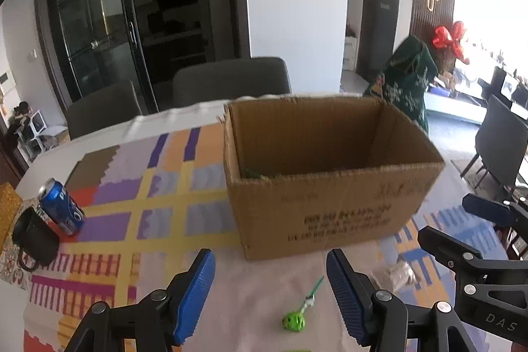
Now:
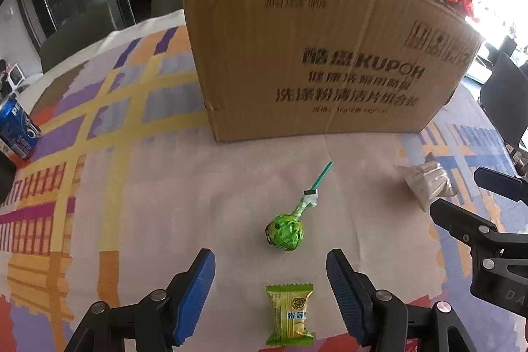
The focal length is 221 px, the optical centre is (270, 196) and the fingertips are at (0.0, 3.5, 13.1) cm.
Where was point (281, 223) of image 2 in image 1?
[291, 317]
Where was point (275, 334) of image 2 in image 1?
out of view
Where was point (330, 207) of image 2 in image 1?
[322, 306]
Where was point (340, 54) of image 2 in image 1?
[328, 214]
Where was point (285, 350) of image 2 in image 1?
out of view
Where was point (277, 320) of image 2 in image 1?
out of view
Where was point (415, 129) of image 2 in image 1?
[392, 233]
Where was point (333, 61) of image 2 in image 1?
[324, 219]
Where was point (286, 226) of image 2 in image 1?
[294, 318]
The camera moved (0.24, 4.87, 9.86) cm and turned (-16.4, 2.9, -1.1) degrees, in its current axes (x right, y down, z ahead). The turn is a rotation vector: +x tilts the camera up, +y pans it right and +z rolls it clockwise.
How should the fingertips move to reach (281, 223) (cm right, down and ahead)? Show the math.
Match in image 1: (291, 317)
Lens distortion: too large to triangulate
Depth ≈ 13.8 cm
Right of the camera = (x − centre x) × depth / focal length = (281 − 270) × 13.8 / 221 = 0.7 cm
Down from the camera = (y − centre y) × depth / focal length = (223 − 196) × 13.8 / 221 = 1.7 cm
Offset = (right, down, depth) − fingertips = (0.7, 1.7, 13.8) − (0.0, 3.5, 13.1) = (0.7, -1.8, 0.7) cm
Would closing now pinch that exact spot? maybe
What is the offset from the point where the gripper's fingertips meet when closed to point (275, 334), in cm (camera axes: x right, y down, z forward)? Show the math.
Match in image 1: out of view, so can't triangulate
Depth ≈ 12.2 cm
Right of the camera ≈ 0.3 cm
Down from the camera ≈ 8.9 cm
Offset = (right, down, depth) − fingertips = (0.3, 8.9, 12.2) − (0.0, 3.5, 13.1) = (0.3, 5.4, -0.9) cm
Would closing now pinch that exact spot? no
